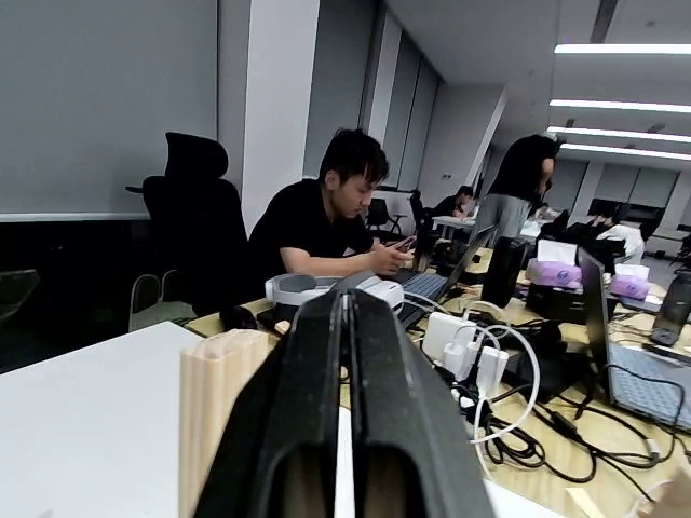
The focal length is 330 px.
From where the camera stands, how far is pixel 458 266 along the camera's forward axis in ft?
3.006

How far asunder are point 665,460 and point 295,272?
82.7cm

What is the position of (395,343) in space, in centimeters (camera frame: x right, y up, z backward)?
(1.1, -1.4, -7.0)

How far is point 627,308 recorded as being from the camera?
46.32 inches

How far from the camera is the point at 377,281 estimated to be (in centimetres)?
64.5

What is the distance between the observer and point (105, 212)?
4.112 ft

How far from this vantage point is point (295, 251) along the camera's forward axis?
978 millimetres

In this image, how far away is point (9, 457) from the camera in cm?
30.8

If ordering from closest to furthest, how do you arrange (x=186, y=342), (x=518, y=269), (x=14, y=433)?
1. (x=14, y=433)
2. (x=186, y=342)
3. (x=518, y=269)

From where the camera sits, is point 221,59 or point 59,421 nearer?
point 59,421

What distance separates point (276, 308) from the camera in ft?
2.221

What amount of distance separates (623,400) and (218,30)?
1.765 meters

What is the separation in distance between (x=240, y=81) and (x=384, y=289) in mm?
1216

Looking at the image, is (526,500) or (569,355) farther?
(569,355)

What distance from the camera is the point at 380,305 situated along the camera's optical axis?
0.274ft

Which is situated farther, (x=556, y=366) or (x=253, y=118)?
(x=253, y=118)

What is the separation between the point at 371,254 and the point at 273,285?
1.359ft

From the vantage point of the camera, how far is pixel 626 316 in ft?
3.499

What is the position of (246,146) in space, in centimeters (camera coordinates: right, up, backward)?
(-43.1, 57.4, -143.1)

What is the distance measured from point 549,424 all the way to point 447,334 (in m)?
0.189

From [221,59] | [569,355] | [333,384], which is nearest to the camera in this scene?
[333,384]

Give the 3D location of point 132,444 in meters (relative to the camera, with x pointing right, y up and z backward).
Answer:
(-0.226, -0.177, -0.348)

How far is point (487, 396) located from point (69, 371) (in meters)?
0.587
